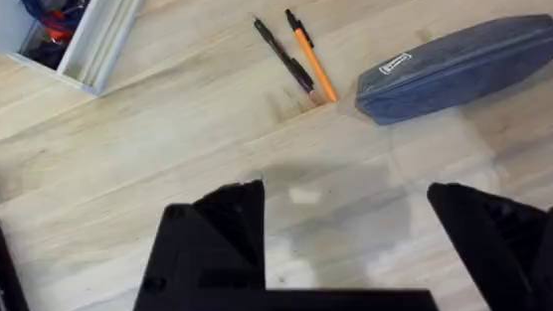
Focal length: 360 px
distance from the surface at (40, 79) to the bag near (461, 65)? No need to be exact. Approx. 571 millimetres.
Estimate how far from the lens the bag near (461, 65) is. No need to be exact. Approx. 400 millimetres.
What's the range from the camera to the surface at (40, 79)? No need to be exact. Approx. 534 millimetres.
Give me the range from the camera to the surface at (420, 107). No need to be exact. Approx. 447 millimetres.
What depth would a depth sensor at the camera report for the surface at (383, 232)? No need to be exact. Approx. 478 millimetres.
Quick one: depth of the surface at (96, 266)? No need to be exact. Approx. 501 millimetres.
